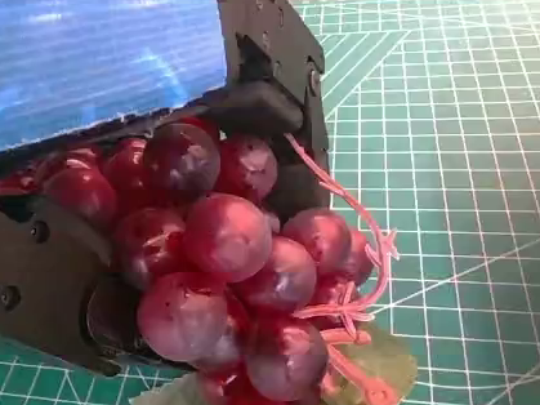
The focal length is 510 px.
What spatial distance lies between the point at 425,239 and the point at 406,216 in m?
0.012

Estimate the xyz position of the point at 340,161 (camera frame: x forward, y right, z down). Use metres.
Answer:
(0.202, 0.027, -0.016)

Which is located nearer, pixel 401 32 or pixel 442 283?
pixel 442 283

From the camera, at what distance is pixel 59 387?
0.142 m

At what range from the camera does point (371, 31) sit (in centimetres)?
26.9

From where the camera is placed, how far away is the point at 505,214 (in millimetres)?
176

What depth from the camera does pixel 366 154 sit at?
8.01 inches

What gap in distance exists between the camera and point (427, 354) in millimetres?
142

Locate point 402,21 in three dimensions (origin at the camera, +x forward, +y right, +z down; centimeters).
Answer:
(27.3, 6.8, -9.3)

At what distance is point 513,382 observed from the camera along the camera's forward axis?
0.134m

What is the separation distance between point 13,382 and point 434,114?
0.611 ft

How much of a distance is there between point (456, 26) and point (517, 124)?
8.0 cm

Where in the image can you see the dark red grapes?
(221, 271)

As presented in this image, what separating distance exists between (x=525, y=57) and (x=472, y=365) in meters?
0.160

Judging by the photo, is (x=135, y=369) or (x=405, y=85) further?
(x=405, y=85)

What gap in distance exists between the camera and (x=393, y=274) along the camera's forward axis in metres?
0.163

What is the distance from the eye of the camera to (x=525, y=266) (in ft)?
0.526

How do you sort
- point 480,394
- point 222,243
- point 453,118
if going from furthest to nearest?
point 453,118
point 480,394
point 222,243
